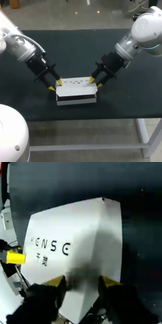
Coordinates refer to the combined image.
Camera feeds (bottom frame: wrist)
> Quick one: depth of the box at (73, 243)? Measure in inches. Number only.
4.7
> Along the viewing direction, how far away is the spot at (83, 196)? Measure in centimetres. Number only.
15.9
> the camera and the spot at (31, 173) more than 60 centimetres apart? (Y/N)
N.
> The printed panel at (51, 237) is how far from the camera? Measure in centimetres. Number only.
15.2
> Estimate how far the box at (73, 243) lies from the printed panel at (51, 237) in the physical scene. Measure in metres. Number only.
0.049
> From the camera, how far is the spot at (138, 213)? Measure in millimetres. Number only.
112
